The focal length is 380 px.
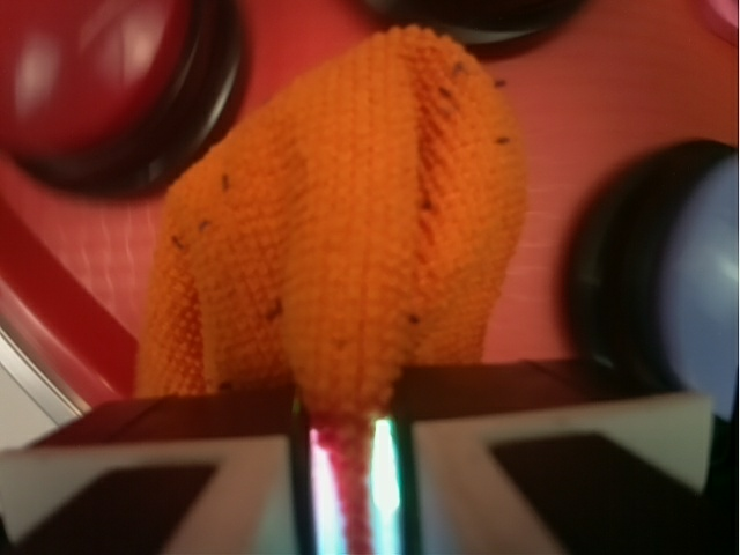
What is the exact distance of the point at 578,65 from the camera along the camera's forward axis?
10.8 cm

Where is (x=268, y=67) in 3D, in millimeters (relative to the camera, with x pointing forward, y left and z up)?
(110, 24, 64)

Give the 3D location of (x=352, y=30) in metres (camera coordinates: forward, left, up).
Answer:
(0.107, 0.000, 0.073)

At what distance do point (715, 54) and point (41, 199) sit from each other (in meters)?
0.228

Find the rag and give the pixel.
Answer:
[360,243]

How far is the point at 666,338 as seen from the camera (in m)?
0.076

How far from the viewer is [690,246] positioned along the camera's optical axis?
0.234ft

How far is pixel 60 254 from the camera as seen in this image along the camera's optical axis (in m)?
0.122

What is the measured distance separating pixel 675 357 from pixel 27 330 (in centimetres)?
17.2

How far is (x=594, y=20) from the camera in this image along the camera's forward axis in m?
0.107

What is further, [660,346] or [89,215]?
[89,215]

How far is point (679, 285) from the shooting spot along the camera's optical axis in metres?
0.073

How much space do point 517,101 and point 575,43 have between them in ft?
0.086

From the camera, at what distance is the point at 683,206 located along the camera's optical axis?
7.2 centimetres

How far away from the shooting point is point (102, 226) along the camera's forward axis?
0.120 m
